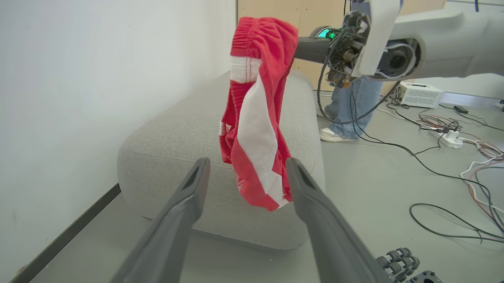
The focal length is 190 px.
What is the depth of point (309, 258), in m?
0.57
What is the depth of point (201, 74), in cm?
134.9
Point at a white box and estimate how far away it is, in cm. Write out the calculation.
Location: (419, 94)
Endpoints: (419, 107), (422, 83)
Apparent size = sqrt((422 - 419)^2 + (107 - 83)^2) = 24 px
Physical size: about 21.8 cm
Depth = focal length * physical size / apparent size = 190 * 21.8 / 24 = 172.6 cm
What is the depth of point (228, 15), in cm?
164.4
